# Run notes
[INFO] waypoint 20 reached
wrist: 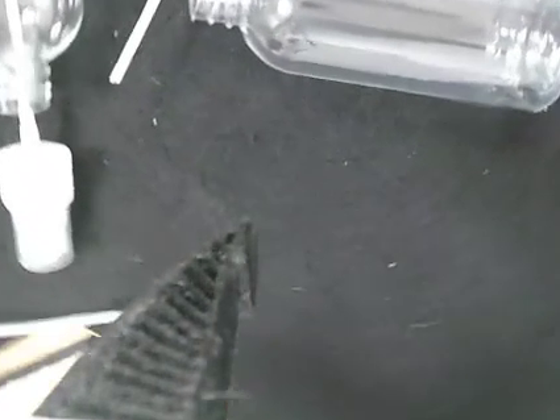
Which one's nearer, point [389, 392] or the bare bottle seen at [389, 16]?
bare bottle seen at [389, 16]
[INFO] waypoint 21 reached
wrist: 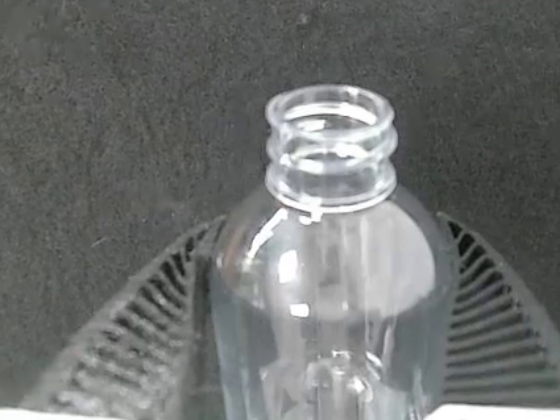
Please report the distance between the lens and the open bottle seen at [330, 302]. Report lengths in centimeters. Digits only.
10.7
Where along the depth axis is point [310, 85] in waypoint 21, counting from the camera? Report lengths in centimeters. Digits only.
22.5
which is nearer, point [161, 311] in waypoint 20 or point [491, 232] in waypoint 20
point [161, 311] in waypoint 20
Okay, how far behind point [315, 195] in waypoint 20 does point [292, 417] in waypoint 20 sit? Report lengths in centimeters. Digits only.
3.8
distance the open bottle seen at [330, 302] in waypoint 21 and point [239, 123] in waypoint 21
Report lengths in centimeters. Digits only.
13.1
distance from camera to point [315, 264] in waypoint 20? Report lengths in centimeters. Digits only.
23.3
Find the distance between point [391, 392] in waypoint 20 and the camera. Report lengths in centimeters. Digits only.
25.6
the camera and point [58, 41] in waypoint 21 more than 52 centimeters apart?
no
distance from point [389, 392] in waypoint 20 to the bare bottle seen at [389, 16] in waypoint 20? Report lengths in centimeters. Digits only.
15.7
